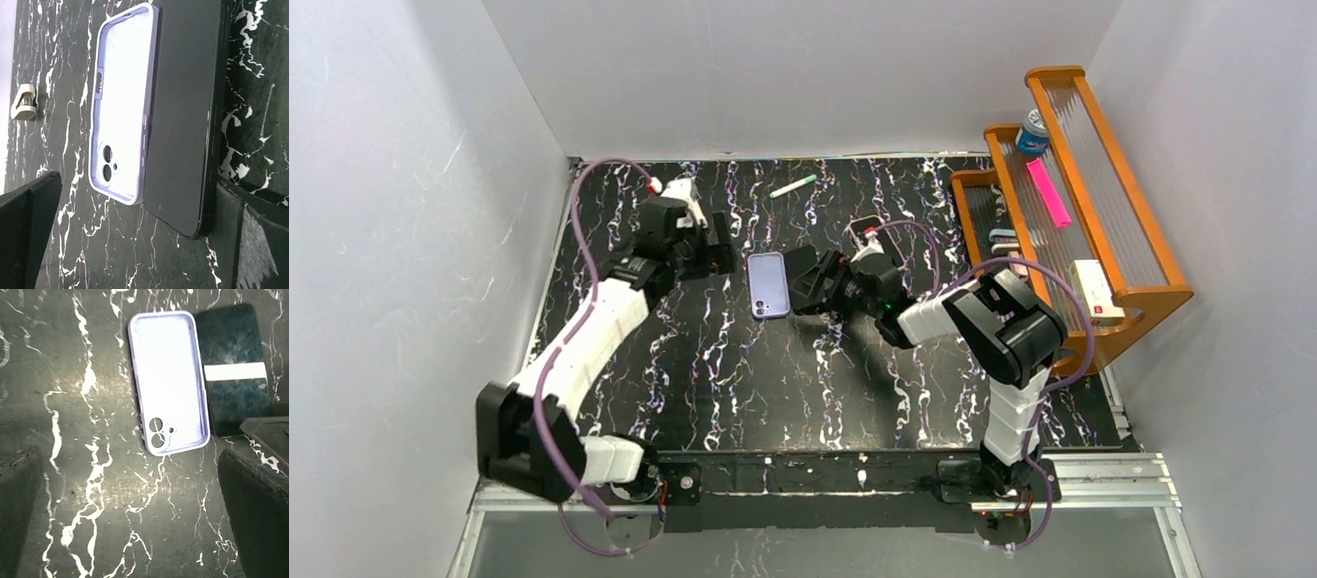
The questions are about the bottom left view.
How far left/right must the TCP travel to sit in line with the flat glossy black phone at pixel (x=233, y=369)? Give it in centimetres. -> right: 11.7 centimetres
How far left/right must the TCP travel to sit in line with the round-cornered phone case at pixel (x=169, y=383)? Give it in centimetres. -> right: 4.1 centimetres
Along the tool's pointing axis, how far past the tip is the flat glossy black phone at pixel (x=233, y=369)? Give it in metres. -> roughly 0.178 metres
